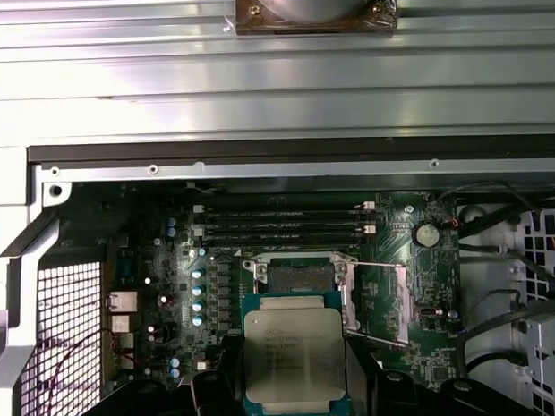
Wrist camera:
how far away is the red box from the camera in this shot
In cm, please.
can't see any red box
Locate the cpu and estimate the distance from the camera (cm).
[294, 355], 14.8 centimetres
